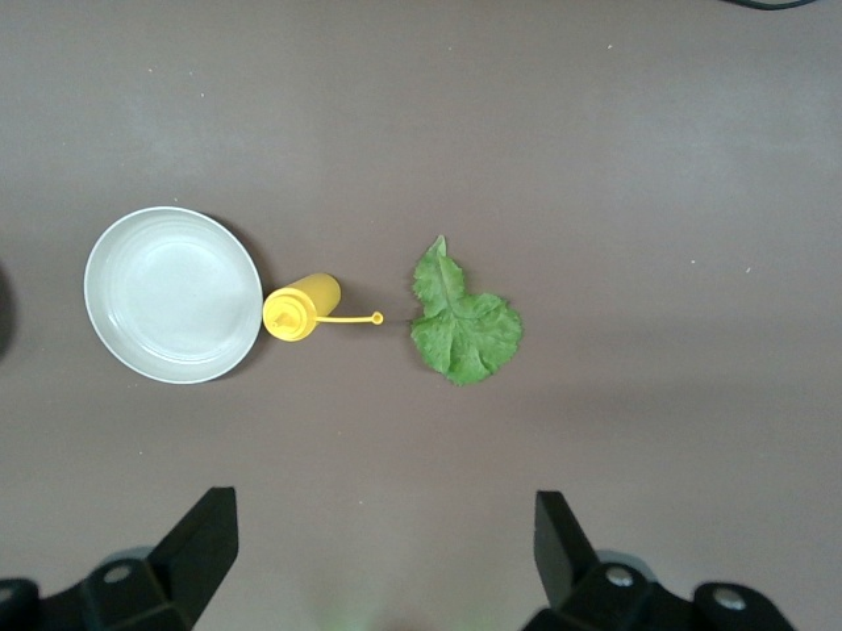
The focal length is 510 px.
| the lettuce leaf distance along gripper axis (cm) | 41.7 |
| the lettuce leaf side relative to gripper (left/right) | right |
